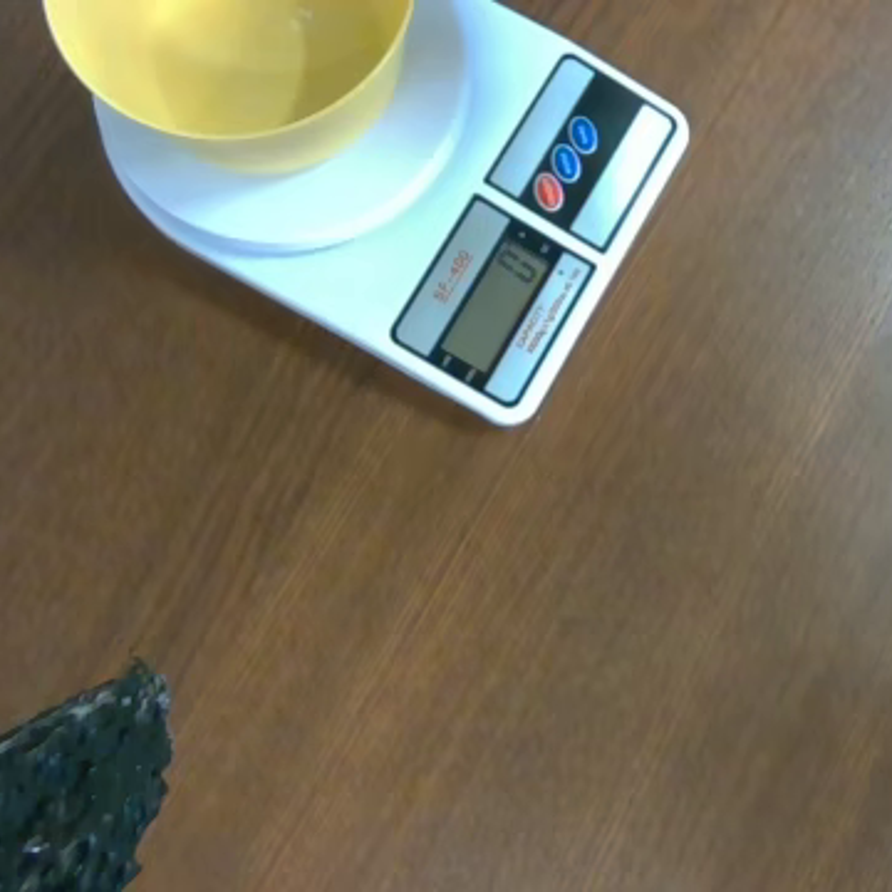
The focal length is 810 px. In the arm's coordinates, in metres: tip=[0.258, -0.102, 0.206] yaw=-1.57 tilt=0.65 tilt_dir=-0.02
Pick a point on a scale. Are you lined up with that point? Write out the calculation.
Scale: pixel (444, 244)
Spot straight below the gripper: (542, 642)
Error right in the image: about -0.039 m
Error up in the image: about 0.150 m
Image right, in the arm's axes = (cos(yaw), sin(yaw)) = (cos(-1.57), sin(-1.57)) = (0.001, -1.000)
Image up, in the arm's axes = (-sin(yaw), cos(yaw)) = (1.000, 0.001)
Move = error right * image right + error up * image up = -0.039 * (0.001, -1.000) + 0.150 * (1.000, 0.001) = (0.150, 0.039) m
Target = tip + move = (0.258, -0.102) + (0.150, 0.039) = (0.408, -0.063) m
Distance to move = sqrt(0.150^2 + 0.039^2) = 0.155 m
Lined up (within 0.02 m)? 0.155 >= 0.02, so no
